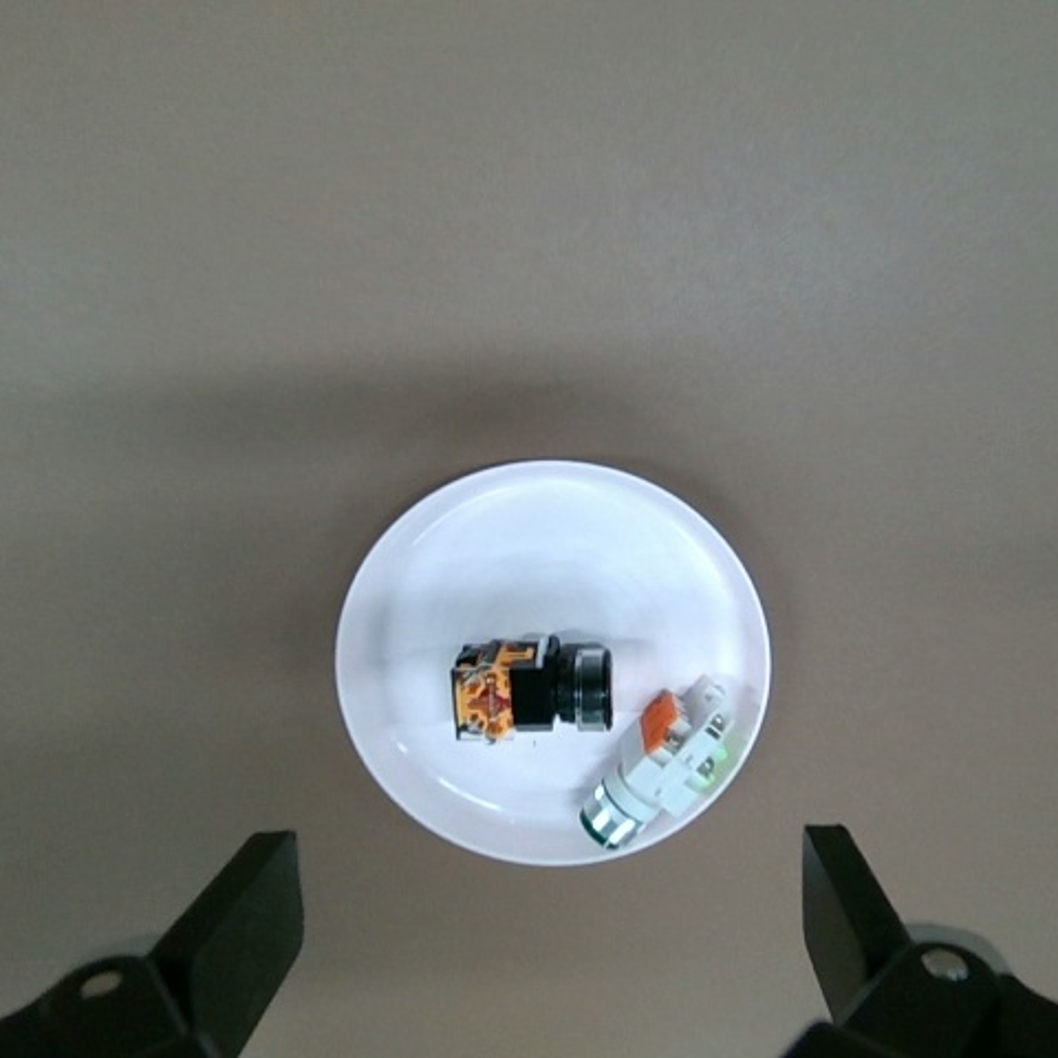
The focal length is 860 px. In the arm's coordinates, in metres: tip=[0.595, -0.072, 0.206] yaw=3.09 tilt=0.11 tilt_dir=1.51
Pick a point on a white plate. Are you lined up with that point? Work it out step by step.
White plate: at (525, 549)
Going straight down, the gripper lands at: (576, 561)
Offset right in the picture ≈ -0.021 m
Offset up in the picture ≈ 0.006 m
Picture right, in the arm's axes = (cos(yaw), sin(yaw)) = (cos(3.09), sin(3.09)) = (-0.999, 0.052)
Picture up, in the arm's axes = (-sin(yaw), cos(yaw)) = (-0.052, -0.999)
Move = offset right × picture right + offset up × picture up = -0.021 × (-0.999, 0.052) + 0.006 × (-0.052, -0.999) = (0.021, -0.007) m
Goal = tip + move = (0.595, -0.072) + (0.021, -0.007) = (0.616, -0.079) m
Distance to move = √(0.021² + (-0.007)²) = 0.022 m
Lined up (within 0.02 m)? 0.022 ≥ 0.02, so no
